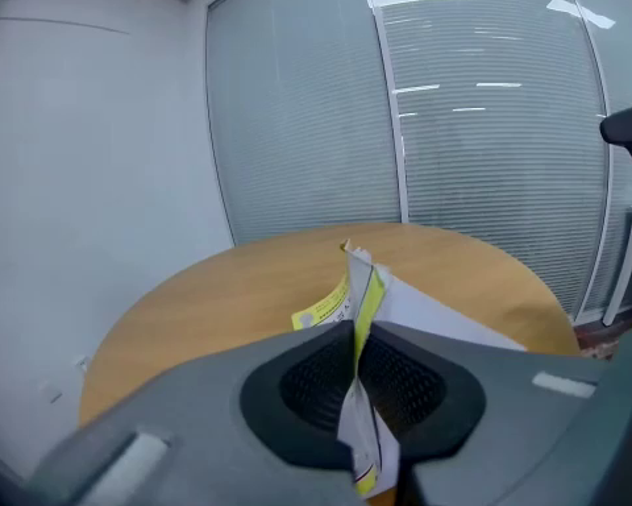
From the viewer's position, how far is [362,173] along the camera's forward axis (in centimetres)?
83.3

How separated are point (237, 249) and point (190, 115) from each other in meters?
1.063

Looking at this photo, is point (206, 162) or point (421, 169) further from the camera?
point (206, 162)

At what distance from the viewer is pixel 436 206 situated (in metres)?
0.744

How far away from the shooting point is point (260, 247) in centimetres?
78.1

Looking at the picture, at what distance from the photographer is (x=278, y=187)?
105.1cm

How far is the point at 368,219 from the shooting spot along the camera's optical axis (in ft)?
2.981

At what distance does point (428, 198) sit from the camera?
74.7 centimetres

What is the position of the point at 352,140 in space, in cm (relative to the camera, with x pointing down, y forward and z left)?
(-50.6, 79.2, -15.0)

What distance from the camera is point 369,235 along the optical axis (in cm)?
67.4

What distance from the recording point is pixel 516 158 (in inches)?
19.88

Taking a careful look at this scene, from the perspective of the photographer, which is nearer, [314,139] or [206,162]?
[314,139]

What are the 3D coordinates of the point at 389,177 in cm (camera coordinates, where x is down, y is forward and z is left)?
(-33.4, 78.9, -31.7)

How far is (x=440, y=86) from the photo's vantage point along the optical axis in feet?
1.750

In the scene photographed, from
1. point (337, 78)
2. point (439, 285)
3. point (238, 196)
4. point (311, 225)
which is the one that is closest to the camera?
point (439, 285)

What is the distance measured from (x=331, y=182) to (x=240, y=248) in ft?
1.665

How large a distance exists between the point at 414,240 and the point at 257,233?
0.962 meters

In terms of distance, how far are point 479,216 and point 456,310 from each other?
0.692m

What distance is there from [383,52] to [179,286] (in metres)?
1.165

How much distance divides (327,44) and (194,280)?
113.1cm

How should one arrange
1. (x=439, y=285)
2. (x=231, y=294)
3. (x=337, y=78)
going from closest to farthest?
1. (x=439, y=285)
2. (x=231, y=294)
3. (x=337, y=78)

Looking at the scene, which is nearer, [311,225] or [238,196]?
[311,225]

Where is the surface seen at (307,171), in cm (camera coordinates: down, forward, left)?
(-40.2, 94.5, 5.1)
